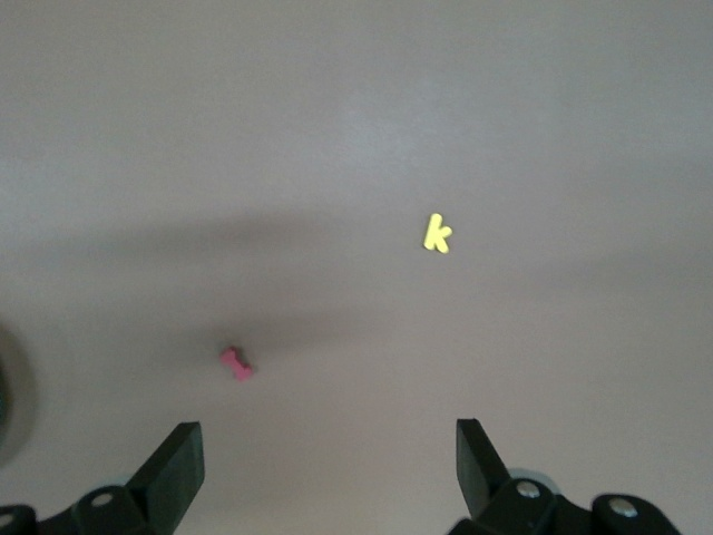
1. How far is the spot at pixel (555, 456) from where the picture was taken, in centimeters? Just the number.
46.6
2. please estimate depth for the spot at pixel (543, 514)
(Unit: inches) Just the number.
3.7
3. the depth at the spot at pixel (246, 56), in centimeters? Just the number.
36.6
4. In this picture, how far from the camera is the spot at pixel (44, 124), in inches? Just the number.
14.2
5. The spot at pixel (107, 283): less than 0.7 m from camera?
yes
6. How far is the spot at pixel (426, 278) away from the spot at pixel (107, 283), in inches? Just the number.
11.6
